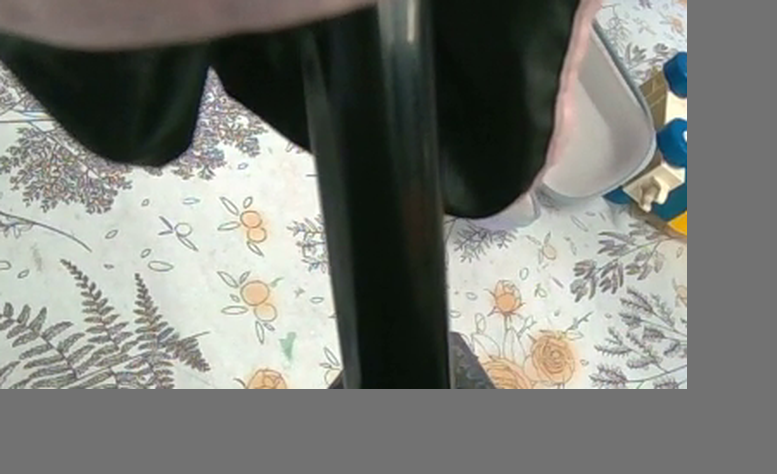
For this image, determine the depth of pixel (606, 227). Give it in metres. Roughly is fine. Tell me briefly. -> Pixel (606, 227) sits 0.43 m from the camera.
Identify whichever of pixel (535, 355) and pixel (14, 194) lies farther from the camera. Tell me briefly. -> Out of pixel (535, 355) and pixel (14, 194), the one further from the camera is pixel (535, 355).
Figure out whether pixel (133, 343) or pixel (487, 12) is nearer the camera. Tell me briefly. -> Checking pixel (487, 12) against pixel (133, 343), the one with less depth is pixel (487, 12).
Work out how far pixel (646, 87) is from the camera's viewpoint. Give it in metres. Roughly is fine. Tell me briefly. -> From the viewpoint of this photo, pixel (646, 87) is 0.48 m away.
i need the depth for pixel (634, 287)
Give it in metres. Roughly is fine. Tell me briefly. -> In camera coordinates, pixel (634, 287) has a depth of 0.42 m.
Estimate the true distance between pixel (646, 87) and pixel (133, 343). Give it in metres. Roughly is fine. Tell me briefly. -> The vector from pixel (646, 87) to pixel (133, 343) has a length of 0.36 m.
